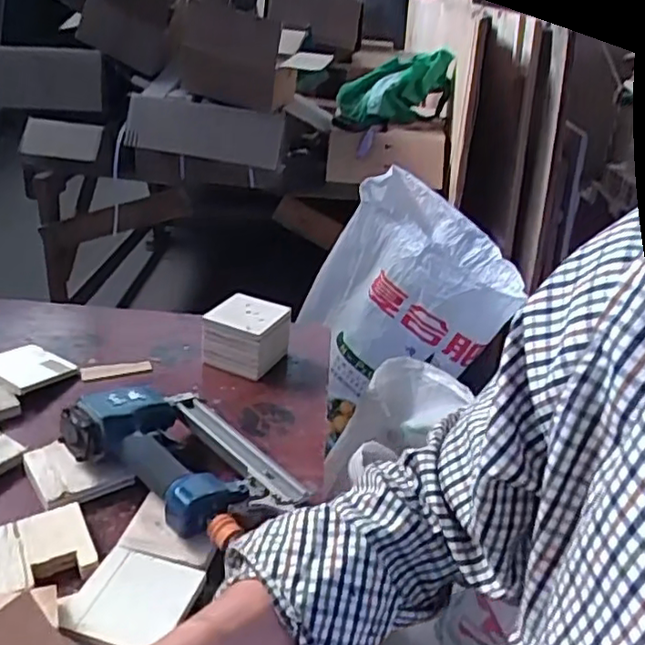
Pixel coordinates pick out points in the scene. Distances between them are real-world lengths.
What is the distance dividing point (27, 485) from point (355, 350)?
0.789 metres

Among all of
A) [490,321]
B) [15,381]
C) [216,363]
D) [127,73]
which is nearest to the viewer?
[15,381]

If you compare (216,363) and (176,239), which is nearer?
(216,363)

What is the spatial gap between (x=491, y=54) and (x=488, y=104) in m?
0.103

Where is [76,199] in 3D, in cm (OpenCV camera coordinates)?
(-64.5, -32.2, 169.9)

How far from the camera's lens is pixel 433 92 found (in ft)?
5.830

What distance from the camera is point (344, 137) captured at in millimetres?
1611

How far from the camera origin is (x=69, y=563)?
0.583 meters

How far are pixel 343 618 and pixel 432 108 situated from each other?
1666 millimetres

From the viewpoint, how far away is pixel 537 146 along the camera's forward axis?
4.692 ft

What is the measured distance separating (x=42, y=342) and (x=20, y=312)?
0.105 m

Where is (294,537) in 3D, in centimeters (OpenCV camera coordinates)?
(-1.6, 12.7, 38.1)

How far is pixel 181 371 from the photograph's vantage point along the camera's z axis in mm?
882

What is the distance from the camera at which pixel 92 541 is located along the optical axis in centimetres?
60.3

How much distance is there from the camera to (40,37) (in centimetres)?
170.6

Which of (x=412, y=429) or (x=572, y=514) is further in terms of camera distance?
(x=412, y=429)

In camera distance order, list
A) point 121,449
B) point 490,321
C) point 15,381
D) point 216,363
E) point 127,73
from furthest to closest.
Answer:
1. point 127,73
2. point 490,321
3. point 216,363
4. point 15,381
5. point 121,449

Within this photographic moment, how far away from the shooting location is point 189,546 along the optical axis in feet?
1.956

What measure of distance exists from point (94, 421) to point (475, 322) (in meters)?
0.775

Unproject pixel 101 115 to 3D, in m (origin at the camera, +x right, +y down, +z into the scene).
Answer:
(-0.547, -0.513, 1.601)

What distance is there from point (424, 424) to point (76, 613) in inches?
21.58

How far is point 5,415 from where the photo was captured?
29.44 inches

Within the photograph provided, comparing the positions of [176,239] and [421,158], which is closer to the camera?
[421,158]
